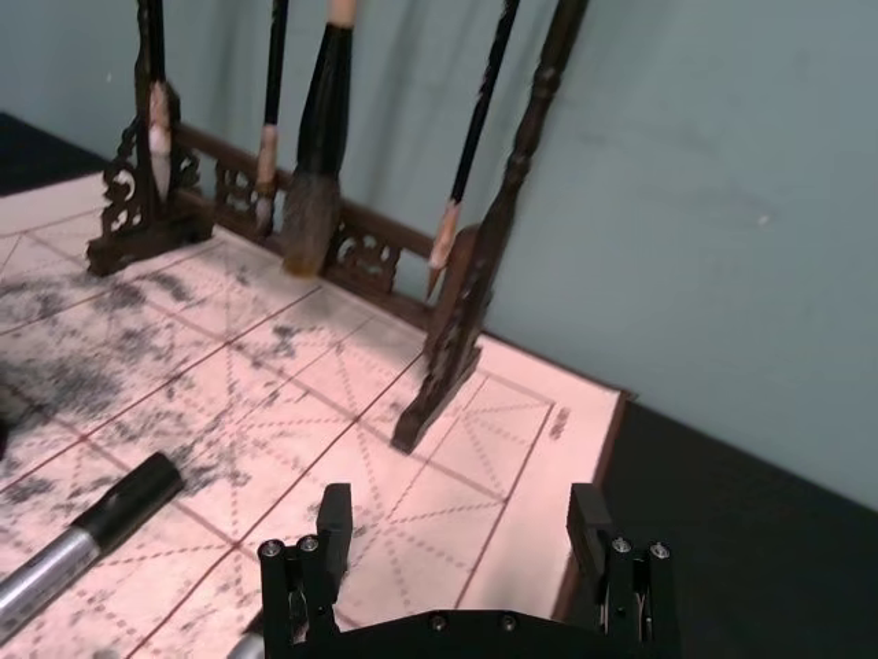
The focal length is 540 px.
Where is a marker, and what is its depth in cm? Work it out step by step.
Location: (81, 544)
Edge pixels: (66, 530), (93, 563)
Span in pixels = sqrt((93 - 66)^2 + (563 - 530)^2) = 43 px
Actual span ≈ 1.7 cm
Depth = focal length * actual span / span in pixels = 540 * 1.7 / 43 = 21.3 cm
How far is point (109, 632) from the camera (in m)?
0.20
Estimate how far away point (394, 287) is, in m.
0.35
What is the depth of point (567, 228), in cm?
38.7
